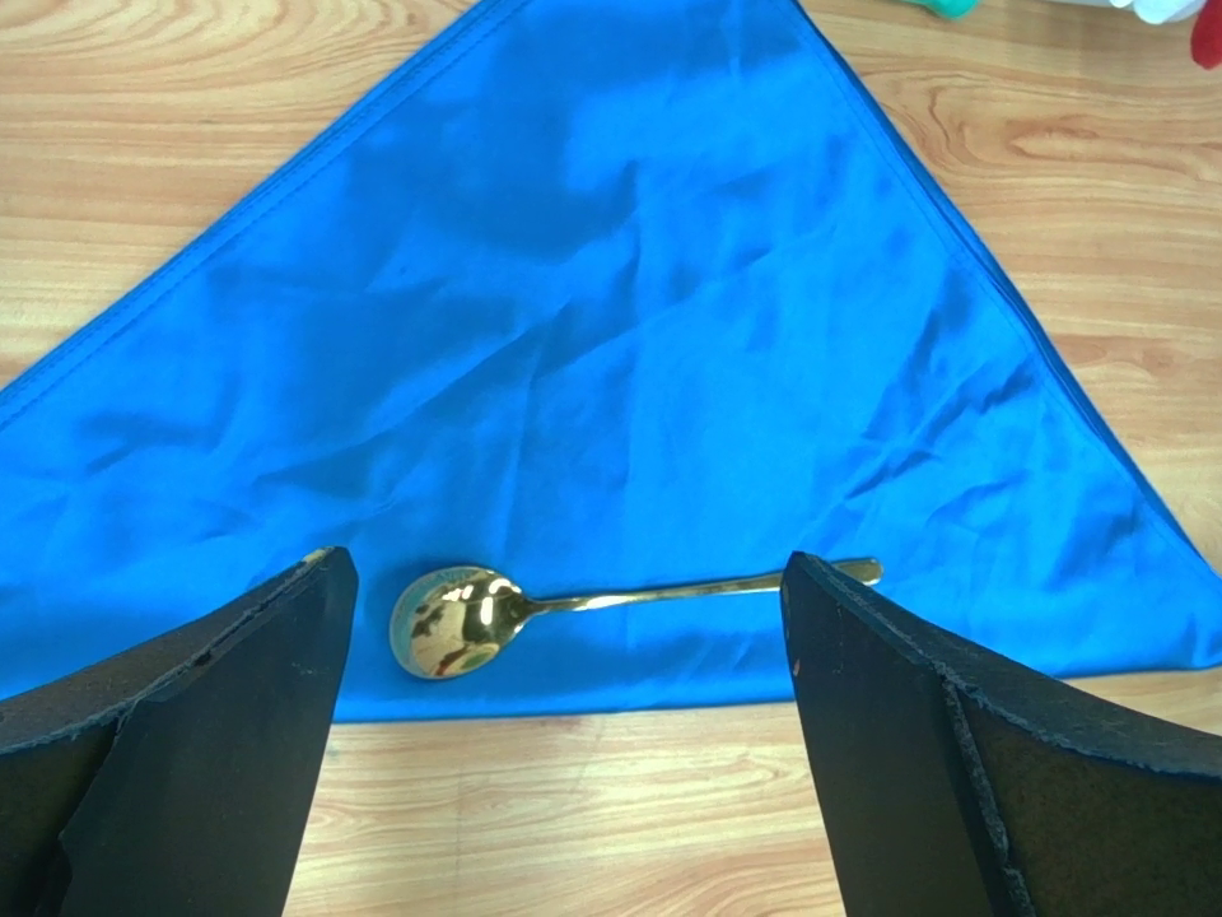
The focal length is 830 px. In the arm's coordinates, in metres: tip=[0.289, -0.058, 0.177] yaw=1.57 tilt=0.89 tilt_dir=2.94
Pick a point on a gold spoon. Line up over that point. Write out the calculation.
Gold spoon: pixel (466, 609)
Where the gripper would land: (462, 509)
Error right in the picture ≈ 0.000 m
Error up in the picture ≈ -0.034 m
Picture right, in the arm's axes = (cos(yaw), sin(yaw)) = (cos(1.57), sin(1.57)) = (0.001, 1.000)
Picture up, in the arm's axes = (-sin(yaw), cos(yaw)) = (-1.000, 0.001)
Move = error right · picture right + error up · picture up = 0.000 · (0.001, 1.000) + (-0.034) · (-1.000, 0.001) = (0.034, 0.000) m
Goal = tip + move = (0.289, -0.058) + (0.034, 0.000) = (0.323, -0.058) m
Length of the move = √(0.034² + 0.000²) = 0.034 m
Lined up before the move (within 0.02 m)? 0.034 ≥ 0.02, so no
